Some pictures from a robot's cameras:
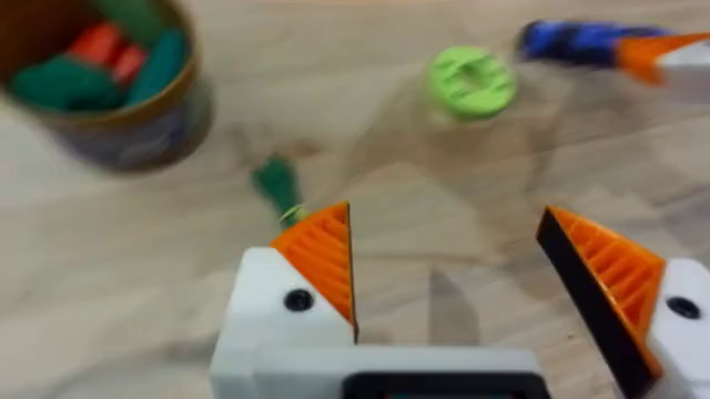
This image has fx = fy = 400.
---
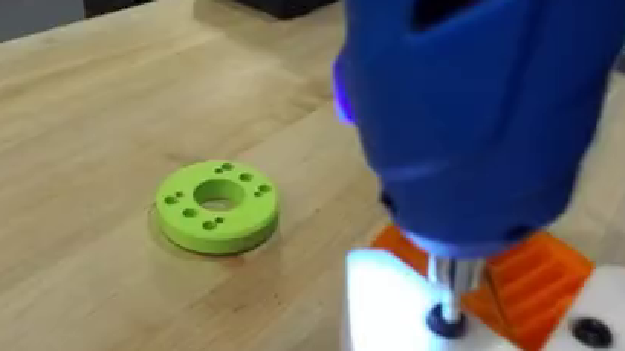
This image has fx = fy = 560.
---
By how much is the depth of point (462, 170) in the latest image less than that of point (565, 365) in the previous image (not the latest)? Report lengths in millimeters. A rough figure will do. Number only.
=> 233
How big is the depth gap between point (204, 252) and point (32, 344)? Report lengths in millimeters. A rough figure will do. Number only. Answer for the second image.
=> 66
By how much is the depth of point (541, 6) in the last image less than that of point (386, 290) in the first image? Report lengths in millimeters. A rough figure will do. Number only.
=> 247
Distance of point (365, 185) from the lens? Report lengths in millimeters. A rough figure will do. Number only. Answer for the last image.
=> 468
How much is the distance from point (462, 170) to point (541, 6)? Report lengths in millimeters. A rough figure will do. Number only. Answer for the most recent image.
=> 37
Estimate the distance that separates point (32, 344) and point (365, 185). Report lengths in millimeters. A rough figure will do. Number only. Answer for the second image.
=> 269
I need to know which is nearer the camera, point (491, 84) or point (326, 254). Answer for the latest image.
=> point (491, 84)
